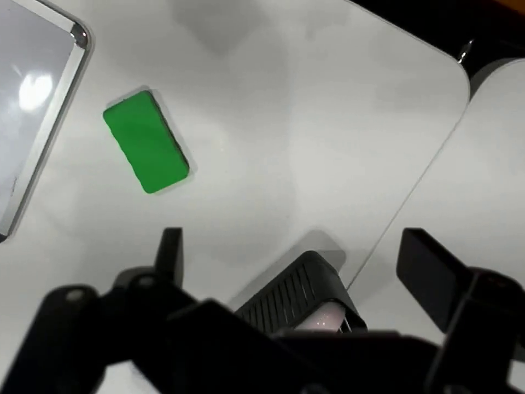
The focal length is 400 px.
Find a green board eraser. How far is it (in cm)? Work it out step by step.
Position in the image: (134, 119)
Edges: (124, 99), (169, 185)
Size in the image = √((169 − 124)² + (185 − 99)²) = 97 px
True size ≈ 10.4 cm
Depth = focal length × true size ÷ size in the image = 400 × 10.4 ÷ 97 = 42.9 cm
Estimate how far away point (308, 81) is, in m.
0.432
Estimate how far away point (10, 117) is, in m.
0.442
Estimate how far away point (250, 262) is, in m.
0.507
